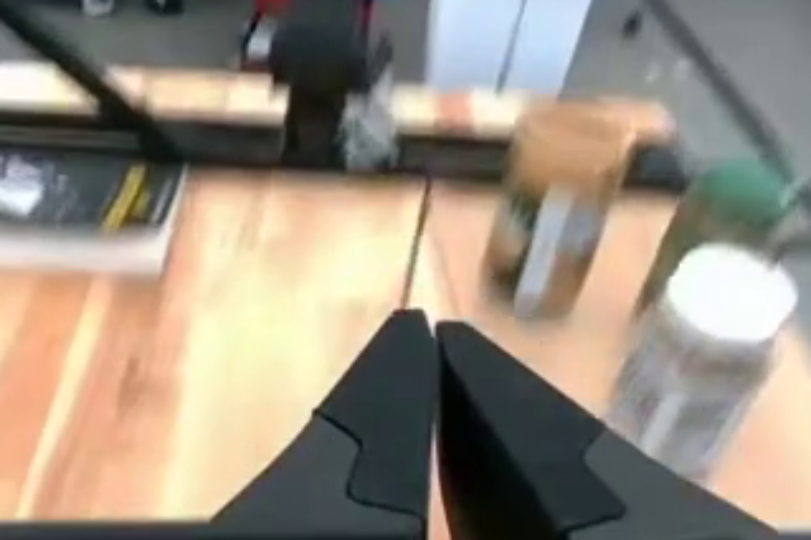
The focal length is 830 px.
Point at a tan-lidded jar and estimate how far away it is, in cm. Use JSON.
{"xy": [568, 143], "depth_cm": 39.9}
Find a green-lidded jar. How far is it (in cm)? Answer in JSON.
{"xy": [738, 201], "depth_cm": 38.5}
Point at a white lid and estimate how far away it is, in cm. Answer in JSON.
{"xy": [733, 292], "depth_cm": 32.3}
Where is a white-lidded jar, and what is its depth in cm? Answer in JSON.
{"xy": [698, 366], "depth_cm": 32.7}
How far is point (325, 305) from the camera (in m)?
0.66
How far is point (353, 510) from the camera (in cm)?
5.9
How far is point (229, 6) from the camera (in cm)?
278.5
